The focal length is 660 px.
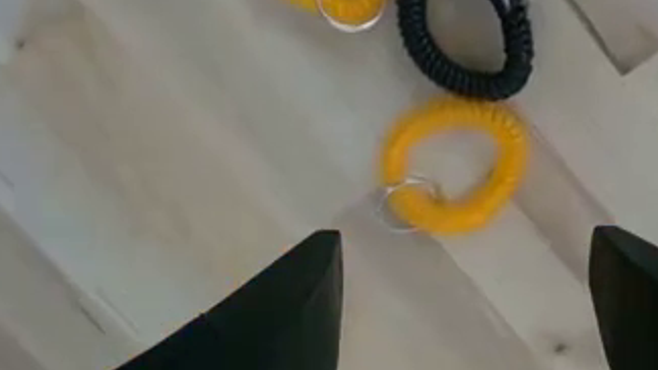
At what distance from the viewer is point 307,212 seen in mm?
255

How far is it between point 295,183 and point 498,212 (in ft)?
0.249

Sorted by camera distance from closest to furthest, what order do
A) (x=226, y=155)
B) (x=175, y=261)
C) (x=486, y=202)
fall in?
(x=486, y=202) < (x=226, y=155) < (x=175, y=261)

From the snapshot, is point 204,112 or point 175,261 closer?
point 204,112

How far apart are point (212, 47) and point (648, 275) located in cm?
18.8

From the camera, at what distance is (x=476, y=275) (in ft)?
0.810

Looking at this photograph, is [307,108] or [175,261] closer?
[307,108]

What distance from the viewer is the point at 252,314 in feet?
0.256

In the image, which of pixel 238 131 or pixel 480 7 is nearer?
pixel 480 7

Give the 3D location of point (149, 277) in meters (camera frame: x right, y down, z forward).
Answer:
(-0.072, 0.037, 0.282)

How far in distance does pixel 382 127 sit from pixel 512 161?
47mm

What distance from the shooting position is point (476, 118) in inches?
8.77

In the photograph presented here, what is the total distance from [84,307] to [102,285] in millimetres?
15

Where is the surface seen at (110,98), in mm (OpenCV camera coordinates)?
(-80, -32, 257)

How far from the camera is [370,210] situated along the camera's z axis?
0.813ft

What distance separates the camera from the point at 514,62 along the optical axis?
0.204 metres

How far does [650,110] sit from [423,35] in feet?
0.265

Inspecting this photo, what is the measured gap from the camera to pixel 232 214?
26.2 cm

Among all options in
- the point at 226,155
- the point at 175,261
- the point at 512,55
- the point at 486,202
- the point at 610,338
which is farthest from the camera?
the point at 175,261

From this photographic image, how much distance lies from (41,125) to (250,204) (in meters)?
0.086

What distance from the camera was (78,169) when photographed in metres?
0.272

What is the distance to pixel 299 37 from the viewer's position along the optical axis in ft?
0.757

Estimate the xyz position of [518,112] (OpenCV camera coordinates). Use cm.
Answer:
(6.5, -2.5, 22.1)
